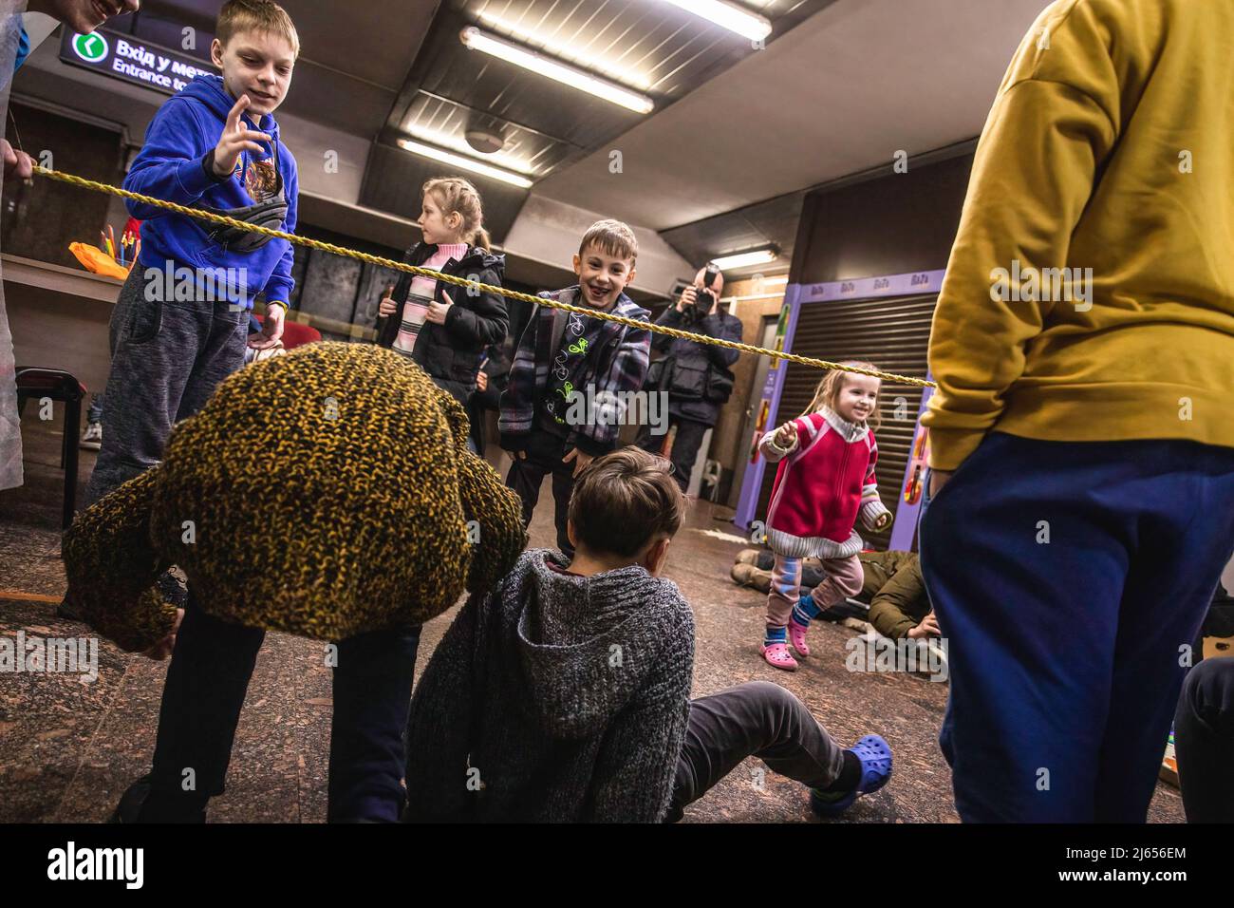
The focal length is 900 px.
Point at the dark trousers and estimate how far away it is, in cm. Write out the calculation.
Position in the image: (221, 702)
Edges: (159, 722), (406, 717)
Size in pixels = sqrt((406 - 159)^2 + (722 - 717)^2) = 247 px
Real size ≈ 26.6 cm
Depth = focal length * real size / size in pixels = 900 * 26.6 / 247 = 96.9 cm
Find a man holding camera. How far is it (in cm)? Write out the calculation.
Position in the image: (691, 370)
Edges: (682, 489), (708, 264)
Size in pixels = sqrt((708 - 682)^2 + (489 - 264)^2) = 226 px
Real size ≈ 121.7 cm
Depth = focal length * real size / size in pixels = 900 * 121.7 / 226 = 484.6 cm
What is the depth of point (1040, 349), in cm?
104.8
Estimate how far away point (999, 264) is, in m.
1.020
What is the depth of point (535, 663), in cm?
102.6
